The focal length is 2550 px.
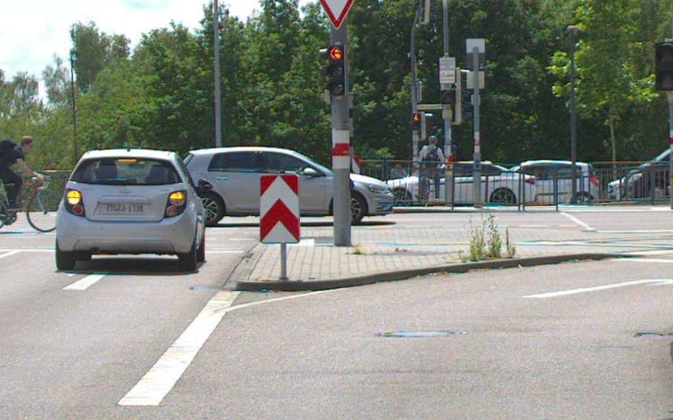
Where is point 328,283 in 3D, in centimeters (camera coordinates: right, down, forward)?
(-8, 80, 2783)

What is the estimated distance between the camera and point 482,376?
16971 millimetres

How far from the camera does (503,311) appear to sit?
23.5 m

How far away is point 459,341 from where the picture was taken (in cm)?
1973

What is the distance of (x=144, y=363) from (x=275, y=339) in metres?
2.56

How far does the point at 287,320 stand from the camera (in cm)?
2256

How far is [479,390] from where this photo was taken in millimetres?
15968

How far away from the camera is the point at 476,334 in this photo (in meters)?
20.5

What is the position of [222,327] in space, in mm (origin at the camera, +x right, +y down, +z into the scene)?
(-964, 987, 21529)

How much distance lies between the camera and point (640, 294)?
26276 mm

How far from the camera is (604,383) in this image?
16.4m

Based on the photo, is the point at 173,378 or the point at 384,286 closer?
the point at 173,378

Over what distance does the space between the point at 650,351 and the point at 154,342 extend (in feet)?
12.5

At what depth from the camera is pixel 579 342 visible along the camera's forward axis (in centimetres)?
1986

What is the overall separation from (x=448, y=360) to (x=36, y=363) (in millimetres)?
2916

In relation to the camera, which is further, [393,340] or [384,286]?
[384,286]

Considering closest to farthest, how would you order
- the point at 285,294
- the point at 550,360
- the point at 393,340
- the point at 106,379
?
the point at 106,379 → the point at 550,360 → the point at 393,340 → the point at 285,294

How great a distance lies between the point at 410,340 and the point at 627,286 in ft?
25.7

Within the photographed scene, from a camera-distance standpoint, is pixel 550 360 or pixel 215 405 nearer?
pixel 215 405

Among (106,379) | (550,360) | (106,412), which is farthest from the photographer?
(550,360)

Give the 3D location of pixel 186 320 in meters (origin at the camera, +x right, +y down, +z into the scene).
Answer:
(-1.32, 0.97, 22.50)

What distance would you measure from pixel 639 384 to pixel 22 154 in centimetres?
2960

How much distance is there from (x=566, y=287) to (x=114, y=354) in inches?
373
